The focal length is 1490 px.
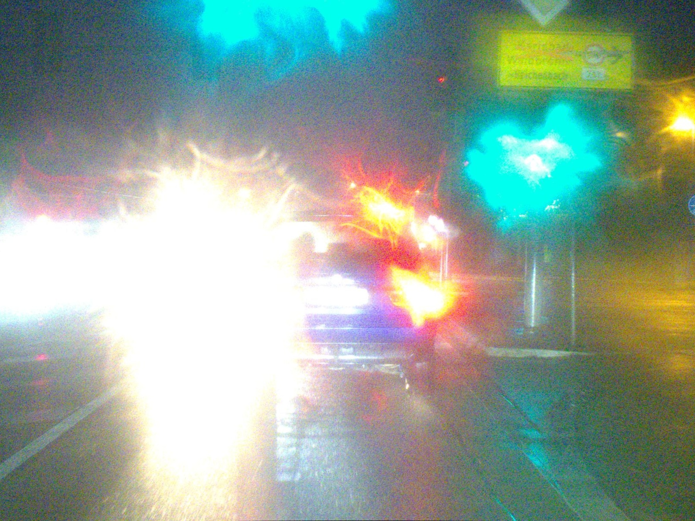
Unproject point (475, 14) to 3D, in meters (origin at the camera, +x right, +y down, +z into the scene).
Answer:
(1.97, -3.75, 22.84)

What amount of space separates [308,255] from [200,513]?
15.2 feet

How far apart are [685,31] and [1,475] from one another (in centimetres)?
1592

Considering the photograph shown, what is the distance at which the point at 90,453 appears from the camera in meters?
10.3

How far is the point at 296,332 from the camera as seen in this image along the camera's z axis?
41.0 feet

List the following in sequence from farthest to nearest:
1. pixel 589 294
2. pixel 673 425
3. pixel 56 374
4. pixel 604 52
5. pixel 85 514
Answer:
1. pixel 604 52
2. pixel 589 294
3. pixel 56 374
4. pixel 673 425
5. pixel 85 514

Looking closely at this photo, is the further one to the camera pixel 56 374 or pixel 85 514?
pixel 56 374

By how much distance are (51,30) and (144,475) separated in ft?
87.2

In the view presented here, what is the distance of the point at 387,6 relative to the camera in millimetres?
22854

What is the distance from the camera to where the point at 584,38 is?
22710 millimetres

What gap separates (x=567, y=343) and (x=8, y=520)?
38.6 feet

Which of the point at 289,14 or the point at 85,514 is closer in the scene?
the point at 85,514

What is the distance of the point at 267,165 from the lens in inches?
491

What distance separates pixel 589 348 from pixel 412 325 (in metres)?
6.62

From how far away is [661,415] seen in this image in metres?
12.8

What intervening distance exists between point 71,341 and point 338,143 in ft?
29.7

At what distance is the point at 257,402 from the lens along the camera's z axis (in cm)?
1260

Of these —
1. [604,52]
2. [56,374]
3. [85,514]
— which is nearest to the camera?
[85,514]

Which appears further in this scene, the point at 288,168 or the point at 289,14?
the point at 289,14

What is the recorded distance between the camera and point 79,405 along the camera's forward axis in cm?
1292

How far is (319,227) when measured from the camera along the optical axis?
1249 cm

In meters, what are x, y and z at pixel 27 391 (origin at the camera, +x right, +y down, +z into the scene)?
(-2.97, 1.21, 13.86)

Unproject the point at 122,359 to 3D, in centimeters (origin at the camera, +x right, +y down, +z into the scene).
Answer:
(-262, 115, 1736)
